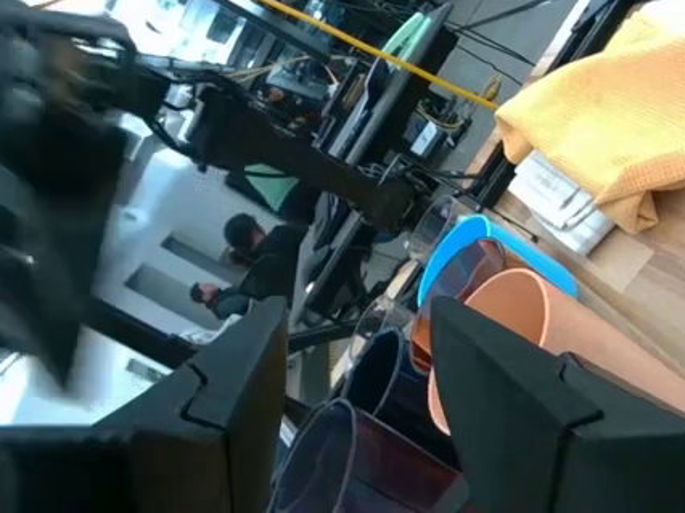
Measured from the fingertips, the cloth @ (666, 105) is 44 cm away.
